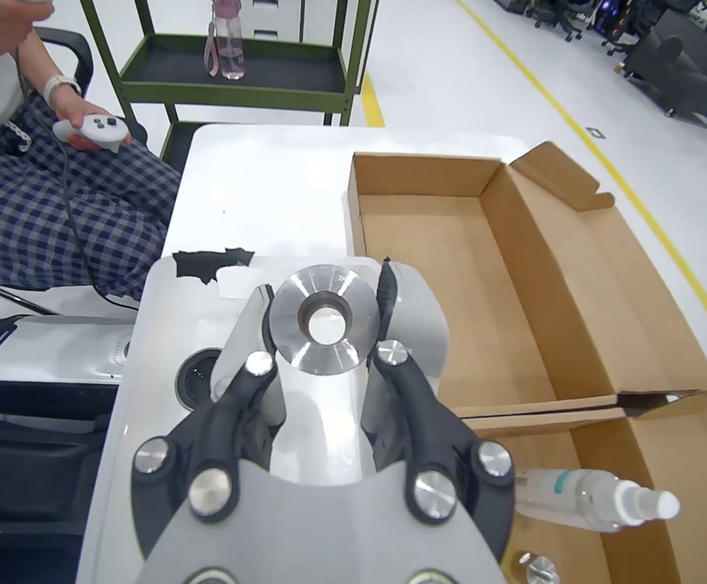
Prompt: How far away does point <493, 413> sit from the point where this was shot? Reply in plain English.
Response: That's 24.5cm.

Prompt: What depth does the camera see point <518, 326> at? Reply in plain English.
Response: Somewhere near 36.3cm.

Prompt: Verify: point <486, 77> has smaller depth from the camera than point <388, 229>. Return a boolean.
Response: False

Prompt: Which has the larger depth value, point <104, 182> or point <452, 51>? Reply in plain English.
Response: Looks like point <452, 51>.

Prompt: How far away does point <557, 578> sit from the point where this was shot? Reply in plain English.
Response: It's about 20.7cm away.

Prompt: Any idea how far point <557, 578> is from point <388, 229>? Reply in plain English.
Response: Around 37.3cm, point to point.

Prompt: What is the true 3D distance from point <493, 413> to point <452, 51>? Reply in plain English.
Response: Estimated: 293.9cm.

